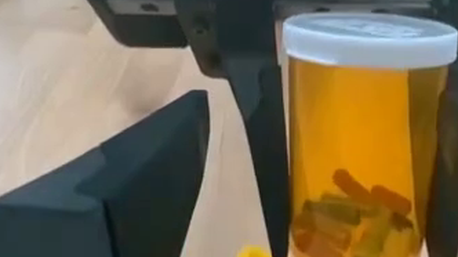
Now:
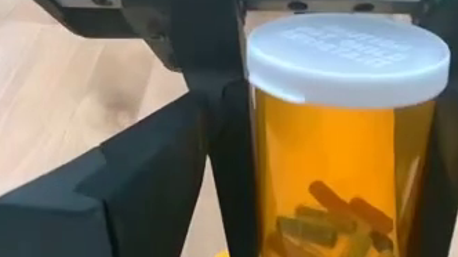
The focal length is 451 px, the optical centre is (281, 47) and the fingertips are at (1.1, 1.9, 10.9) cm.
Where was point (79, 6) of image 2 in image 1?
[128, 12]
